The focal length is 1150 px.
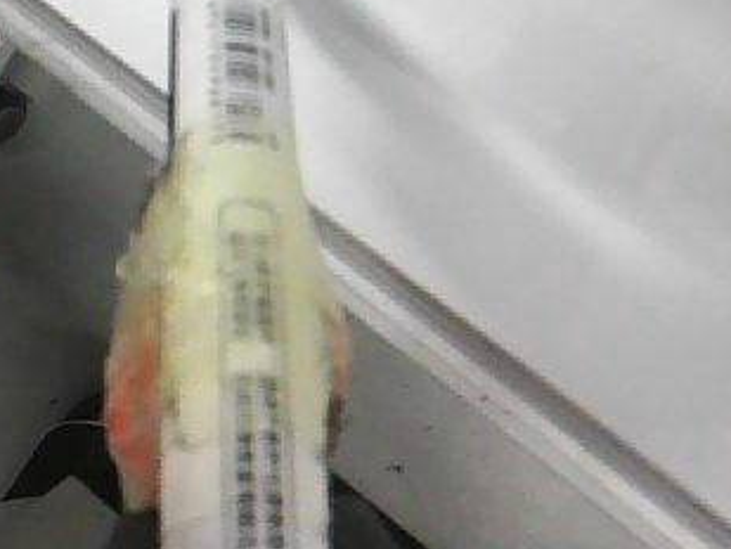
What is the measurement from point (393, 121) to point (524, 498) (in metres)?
0.902

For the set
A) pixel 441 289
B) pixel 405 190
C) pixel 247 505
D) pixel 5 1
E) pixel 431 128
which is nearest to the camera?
pixel 247 505

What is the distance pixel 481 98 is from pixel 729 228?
34 millimetres

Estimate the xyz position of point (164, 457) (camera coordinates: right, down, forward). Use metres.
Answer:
(-0.018, 0.017, 0.104)

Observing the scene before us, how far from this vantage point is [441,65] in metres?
0.149

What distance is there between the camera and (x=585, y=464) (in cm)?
20.7

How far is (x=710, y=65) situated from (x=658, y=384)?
70 millimetres

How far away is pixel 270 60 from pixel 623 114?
1.55 inches

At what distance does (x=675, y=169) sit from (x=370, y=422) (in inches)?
37.50

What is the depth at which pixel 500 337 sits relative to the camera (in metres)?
0.201

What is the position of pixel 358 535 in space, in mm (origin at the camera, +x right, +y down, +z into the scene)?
(-1, 24, 105)

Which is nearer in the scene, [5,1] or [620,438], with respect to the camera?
[620,438]

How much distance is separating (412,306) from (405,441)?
866mm

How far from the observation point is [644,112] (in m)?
0.130

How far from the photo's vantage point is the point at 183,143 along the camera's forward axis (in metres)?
0.122

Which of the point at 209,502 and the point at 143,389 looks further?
the point at 143,389

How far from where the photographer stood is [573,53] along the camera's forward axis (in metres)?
0.130

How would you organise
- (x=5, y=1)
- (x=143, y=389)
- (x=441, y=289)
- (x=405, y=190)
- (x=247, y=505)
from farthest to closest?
(x=5, y=1) → (x=441, y=289) → (x=405, y=190) → (x=143, y=389) → (x=247, y=505)

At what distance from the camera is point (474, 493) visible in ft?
3.435

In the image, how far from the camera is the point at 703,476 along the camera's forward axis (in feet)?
0.617

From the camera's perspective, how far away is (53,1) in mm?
222

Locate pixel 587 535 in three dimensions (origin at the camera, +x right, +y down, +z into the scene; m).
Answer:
(0.188, 0.224, 1.019)

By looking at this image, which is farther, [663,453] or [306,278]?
[663,453]
